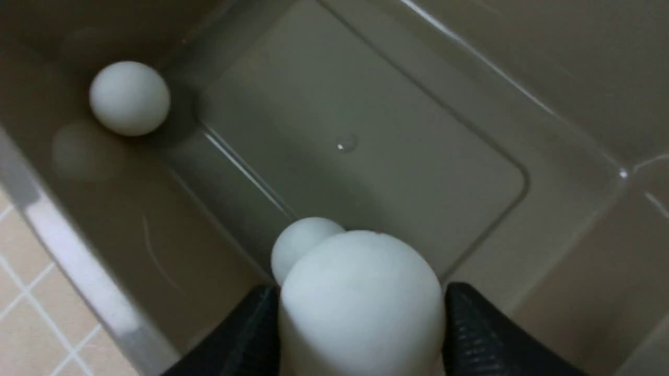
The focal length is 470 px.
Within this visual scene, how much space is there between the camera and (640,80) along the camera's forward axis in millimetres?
193

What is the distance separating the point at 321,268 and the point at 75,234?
0.11 m

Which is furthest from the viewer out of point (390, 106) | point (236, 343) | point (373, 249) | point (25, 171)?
point (390, 106)

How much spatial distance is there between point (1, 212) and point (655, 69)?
34.2 cm

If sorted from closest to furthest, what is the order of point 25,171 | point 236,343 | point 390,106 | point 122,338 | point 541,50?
point 236,343
point 122,338
point 25,171
point 541,50
point 390,106

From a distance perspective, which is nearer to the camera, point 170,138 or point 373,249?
point 373,249

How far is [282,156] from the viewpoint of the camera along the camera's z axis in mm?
259

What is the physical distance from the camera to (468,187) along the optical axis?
0.24m

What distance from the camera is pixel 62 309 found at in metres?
0.26

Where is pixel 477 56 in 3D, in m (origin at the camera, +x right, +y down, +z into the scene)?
(0.071, -0.075, 0.256)

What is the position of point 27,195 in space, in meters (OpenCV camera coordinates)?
(-0.116, -0.001, 0.174)

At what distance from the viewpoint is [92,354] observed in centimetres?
25.1

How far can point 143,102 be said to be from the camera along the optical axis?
24.6cm

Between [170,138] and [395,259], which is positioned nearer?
[395,259]

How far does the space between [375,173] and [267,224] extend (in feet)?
0.21

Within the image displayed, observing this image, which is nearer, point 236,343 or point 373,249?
point 236,343

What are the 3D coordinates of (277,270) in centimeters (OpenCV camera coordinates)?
(-3.1, 3.4, 21.9)

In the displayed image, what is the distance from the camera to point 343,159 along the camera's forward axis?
25.4 cm

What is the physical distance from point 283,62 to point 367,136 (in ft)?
0.22

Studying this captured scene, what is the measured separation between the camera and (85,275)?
6.41 inches

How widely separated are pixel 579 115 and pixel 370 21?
12.3cm

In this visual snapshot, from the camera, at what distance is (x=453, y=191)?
24.1cm

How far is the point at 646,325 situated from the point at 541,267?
7.8 cm
